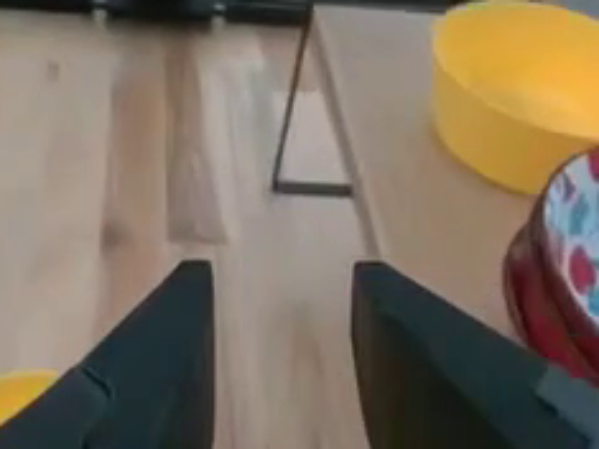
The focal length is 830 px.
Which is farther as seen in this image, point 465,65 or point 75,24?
point 75,24

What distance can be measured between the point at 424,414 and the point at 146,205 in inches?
19.38

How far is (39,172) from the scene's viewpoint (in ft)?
1.85

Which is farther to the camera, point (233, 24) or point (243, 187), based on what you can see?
point (233, 24)

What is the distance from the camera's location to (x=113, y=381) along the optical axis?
72 millimetres

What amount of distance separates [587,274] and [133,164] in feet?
1.22

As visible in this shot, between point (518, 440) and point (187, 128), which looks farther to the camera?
point (187, 128)

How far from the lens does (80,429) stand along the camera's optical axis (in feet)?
0.21

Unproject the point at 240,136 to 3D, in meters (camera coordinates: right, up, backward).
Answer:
(-0.047, 0.069, -0.637)

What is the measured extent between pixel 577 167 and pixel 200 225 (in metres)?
0.32

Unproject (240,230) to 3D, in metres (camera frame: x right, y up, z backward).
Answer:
(-0.041, -0.003, -0.561)

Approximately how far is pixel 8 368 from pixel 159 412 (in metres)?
0.41

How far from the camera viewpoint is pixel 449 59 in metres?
0.41

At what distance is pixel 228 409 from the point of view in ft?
1.50

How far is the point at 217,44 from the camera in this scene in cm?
73.0

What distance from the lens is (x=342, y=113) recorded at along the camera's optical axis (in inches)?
16.56

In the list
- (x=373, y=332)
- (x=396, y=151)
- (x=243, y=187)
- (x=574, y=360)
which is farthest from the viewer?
(x=243, y=187)

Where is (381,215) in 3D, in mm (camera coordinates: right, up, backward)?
(34, 5, -370)

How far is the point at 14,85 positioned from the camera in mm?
631

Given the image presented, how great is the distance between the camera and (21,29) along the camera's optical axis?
69.2 centimetres

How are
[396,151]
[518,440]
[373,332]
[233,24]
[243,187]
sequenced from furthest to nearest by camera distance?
[233,24] > [243,187] > [396,151] > [373,332] > [518,440]

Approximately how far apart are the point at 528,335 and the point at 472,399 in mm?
186

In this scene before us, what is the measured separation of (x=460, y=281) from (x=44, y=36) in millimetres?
481
